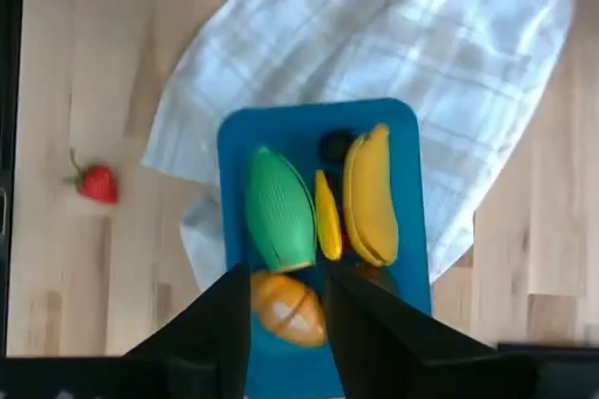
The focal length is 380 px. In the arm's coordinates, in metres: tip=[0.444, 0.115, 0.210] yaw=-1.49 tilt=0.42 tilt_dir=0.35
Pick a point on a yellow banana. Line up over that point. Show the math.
Yellow banana: at (369, 207)
Spot straight below the gripper: (298, 249)
Gap right in the image ≈ 0.050 m
Gap up in the image ≈ 0.029 m
Image right, in the arm's axes = (cos(yaw), sin(yaw)) = (cos(-1.49), sin(-1.49)) = (0.081, -0.997)
Image up, in the arm's axes = (-sin(yaw), cos(yaw)) = (0.997, 0.081)
Move = gap right * image right + gap up * image up = 0.050 * (0.081, -0.997) + 0.029 * (0.997, 0.081) = (0.033, -0.048) m
Target = tip + move = (0.444, 0.115) + (0.033, -0.048) = (0.477, 0.067) m
Length of the move = sqrt(0.033^2 + (-0.048)^2) = 0.058 m
Lined up before the move (within 0.02 m)? 0.058 >= 0.02, so no
